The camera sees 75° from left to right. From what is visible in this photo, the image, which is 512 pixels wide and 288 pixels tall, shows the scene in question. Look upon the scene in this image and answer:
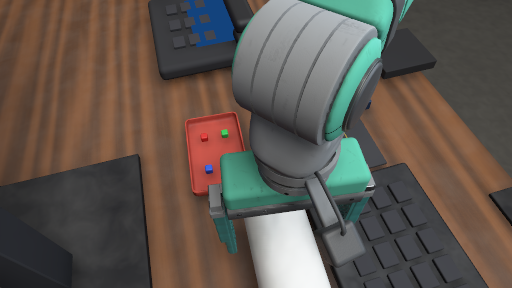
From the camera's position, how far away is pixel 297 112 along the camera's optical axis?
0.18 m

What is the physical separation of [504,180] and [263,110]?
1.815 feet

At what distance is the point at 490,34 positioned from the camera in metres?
1.94

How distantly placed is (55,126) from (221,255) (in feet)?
1.39

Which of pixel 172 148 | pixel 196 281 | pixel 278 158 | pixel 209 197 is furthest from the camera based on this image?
pixel 172 148

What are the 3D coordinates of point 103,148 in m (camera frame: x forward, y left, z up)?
(0.618, 0.282, -0.008)

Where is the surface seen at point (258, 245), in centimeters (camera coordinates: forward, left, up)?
(43.0, -0.3, -13.1)

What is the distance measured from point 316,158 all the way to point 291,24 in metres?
0.09

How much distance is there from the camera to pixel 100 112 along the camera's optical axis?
26.39 inches

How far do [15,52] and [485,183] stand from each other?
101.8 cm

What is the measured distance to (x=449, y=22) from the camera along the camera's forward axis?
2018mm

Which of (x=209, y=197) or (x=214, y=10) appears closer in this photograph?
(x=209, y=197)

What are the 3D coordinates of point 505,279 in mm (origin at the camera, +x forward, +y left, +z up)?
(467, -349, -190)

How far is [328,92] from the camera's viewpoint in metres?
0.17

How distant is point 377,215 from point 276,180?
315mm

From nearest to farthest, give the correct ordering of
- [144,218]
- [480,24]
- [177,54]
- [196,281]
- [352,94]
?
[352,94], [196,281], [144,218], [177,54], [480,24]

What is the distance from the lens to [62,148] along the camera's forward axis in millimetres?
620

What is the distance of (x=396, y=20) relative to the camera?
20.9 cm

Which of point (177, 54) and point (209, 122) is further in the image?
point (177, 54)

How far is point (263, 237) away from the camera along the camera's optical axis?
16.84 inches

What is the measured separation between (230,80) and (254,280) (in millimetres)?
411

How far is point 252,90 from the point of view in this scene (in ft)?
0.62

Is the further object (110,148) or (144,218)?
(110,148)
